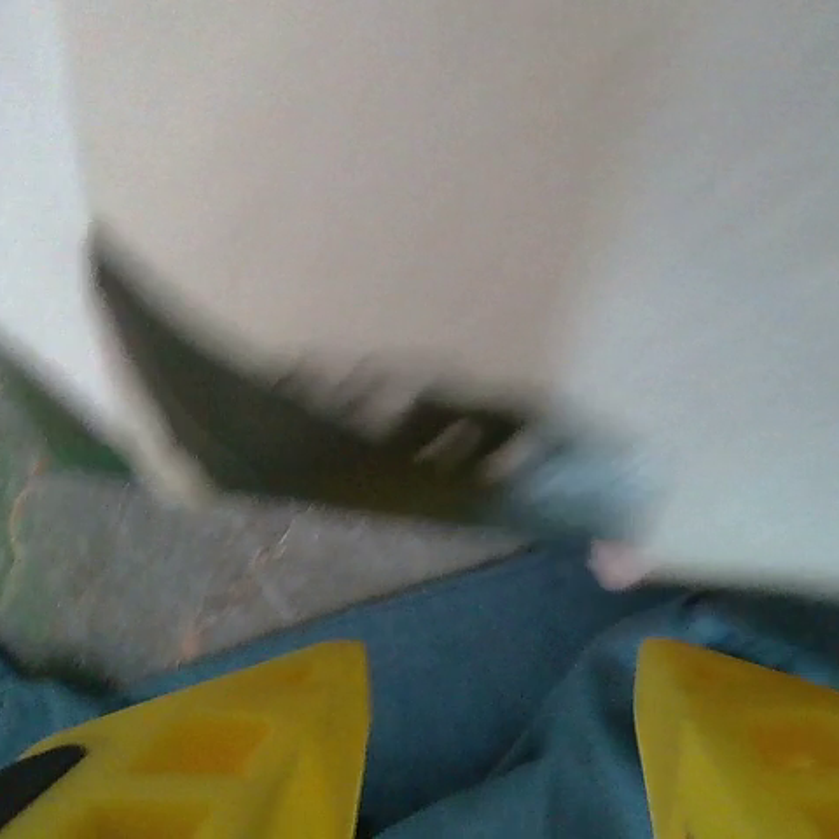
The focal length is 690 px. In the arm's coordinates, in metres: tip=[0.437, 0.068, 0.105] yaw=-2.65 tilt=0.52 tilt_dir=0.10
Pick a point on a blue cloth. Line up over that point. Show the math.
Blue cloth: at (502, 663)
Spot straight below the gripper: (665, 481)
Error right in the image: about -0.043 m
Error up in the image: about -0.064 m
Image right, in the arm's axes = (cos(yaw), sin(yaw)) = (cos(-2.65), sin(-2.65)) = (-0.882, -0.472)
Image up, in the arm's axes = (-sin(yaw), cos(yaw)) = (0.472, -0.882)
Move = error right * image right + error up * image up = -0.043 * (-0.882, -0.472) + (-0.064) * (0.472, -0.882) = (0.008, 0.077) m
Target = tip + move = (0.437, 0.068) + (0.008, 0.077) = (0.445, 0.145) m
Length of the move = sqrt(0.008^2 + 0.077^2) = 0.077 m
Lined up before moving (within 0.02 m)? 0.077 >= 0.02, so no
